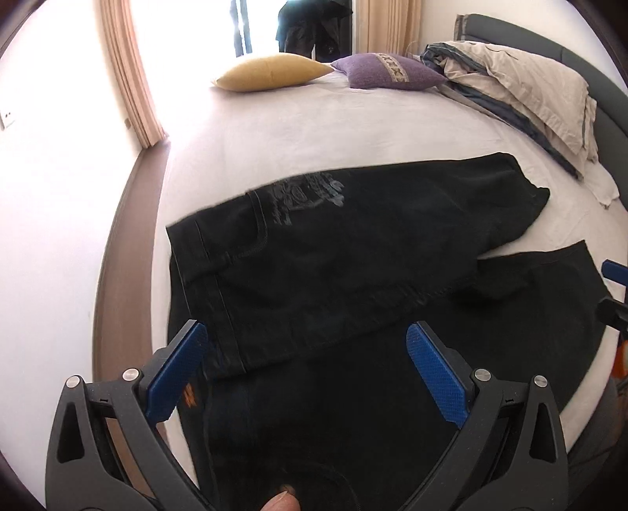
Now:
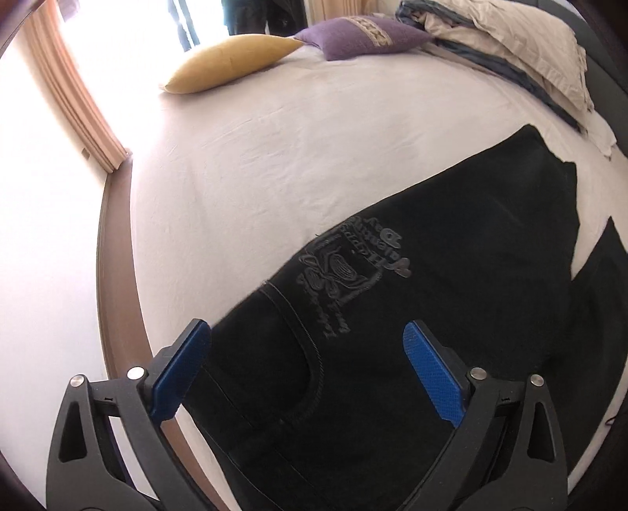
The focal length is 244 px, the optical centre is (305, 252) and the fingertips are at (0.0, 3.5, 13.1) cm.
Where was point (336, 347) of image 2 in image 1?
[280, 230]
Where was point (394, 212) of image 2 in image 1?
[346, 175]
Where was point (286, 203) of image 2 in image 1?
[278, 164]
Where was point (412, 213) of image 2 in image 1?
[361, 179]
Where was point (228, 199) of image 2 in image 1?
[242, 156]
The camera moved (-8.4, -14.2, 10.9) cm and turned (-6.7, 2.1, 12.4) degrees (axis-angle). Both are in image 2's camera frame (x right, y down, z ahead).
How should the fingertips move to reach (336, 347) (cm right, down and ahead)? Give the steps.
Same point in image 1: (280, 230)
Lens distortion: small
Corrected for the turn = (280, 230) rotated by (6.7, -2.1, -12.4) degrees = (263, 208)
Shift in y = 208 - 347 = -139 px
Pixels from centre = 208 - 252 = -44 px
Depth = (focal length * move down - pixels from centre * move ahead) / shift = (244 * (-14.2) - (-44) * 10.9) / (-139) = (-3464.8 - (-479.6)) / (-139) = -2985.2 / (-139) = 21.5 cm
Right of the camera ≈ 2.9 cm
Down from the camera ≈ 8.8 cm
From the fingertips = (right, down, depth) - fingertips = (2.9, 8.8, 21.5) - (0.0, 3.5, 13.1) = (2.9, 5.3, 8.4) cm
Would closing now pinch that exact spot? no
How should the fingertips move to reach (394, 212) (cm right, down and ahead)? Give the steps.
Same point in image 1: (346, 175)
Lens distortion: small
Corrected for the turn = (346, 175) rotated by (6.7, -2.1, -12.4) degrees = (317, 136)
Shift in x = 317 - 394 = -77 px
Pixels from centre = 317 - 305 = 12 px
Depth = (focal length * move right - pixels from centre * move ahead) / shift = (244 * (-8.4) - 12 * 10.9) / (-77) = (-2049.6 - 130.8) / (-77) = -2180.4 / (-77) = 28.3 cm
Right of the camera ≈ 10.9 cm
Down from the camera ≈ -5.0 cm
From the fingertips = (right, down, depth) - fingertips = (10.9, -5.0, 28.3) - (0.0, 3.5, 13.1) = (10.9, -8.5, 15.2) cm
Would closing now pinch that exact spot? no
